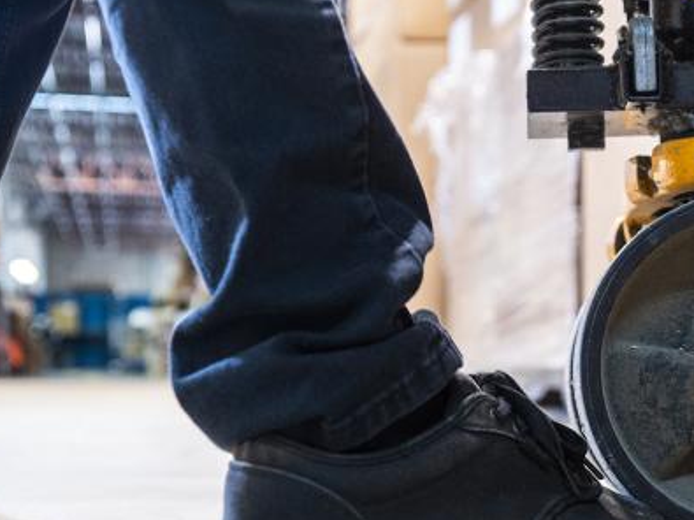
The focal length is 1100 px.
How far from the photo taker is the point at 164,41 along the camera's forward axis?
0.81 m

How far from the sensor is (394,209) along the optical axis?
85 cm

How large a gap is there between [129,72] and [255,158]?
13cm

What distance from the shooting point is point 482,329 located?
3.45 metres

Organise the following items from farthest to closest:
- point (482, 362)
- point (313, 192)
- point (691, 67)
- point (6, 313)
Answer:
point (6, 313) > point (482, 362) > point (691, 67) > point (313, 192)

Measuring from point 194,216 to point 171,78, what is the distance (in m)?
0.10

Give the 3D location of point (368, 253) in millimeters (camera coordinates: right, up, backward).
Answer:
(16, 4, -818)

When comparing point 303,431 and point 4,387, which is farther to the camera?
point 4,387

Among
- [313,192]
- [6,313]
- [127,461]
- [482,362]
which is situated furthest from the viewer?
[6,313]

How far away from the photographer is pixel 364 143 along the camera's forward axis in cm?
83

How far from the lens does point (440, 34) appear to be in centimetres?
438

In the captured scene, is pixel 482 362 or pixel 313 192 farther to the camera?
pixel 482 362

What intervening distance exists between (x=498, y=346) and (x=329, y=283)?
2471mm

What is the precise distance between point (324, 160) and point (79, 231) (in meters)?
25.5

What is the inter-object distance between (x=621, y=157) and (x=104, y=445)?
4.37ft

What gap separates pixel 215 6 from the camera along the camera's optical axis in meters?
0.80

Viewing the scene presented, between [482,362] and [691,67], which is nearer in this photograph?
[691,67]

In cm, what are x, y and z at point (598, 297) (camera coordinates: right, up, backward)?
(25, -4, -107)

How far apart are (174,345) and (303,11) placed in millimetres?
265

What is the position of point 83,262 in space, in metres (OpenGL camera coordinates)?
(-6.33, -0.07, -26.86)

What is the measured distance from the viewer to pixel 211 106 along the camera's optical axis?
0.80 m

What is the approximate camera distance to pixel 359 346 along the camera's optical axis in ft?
2.65

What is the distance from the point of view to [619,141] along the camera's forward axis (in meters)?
2.40
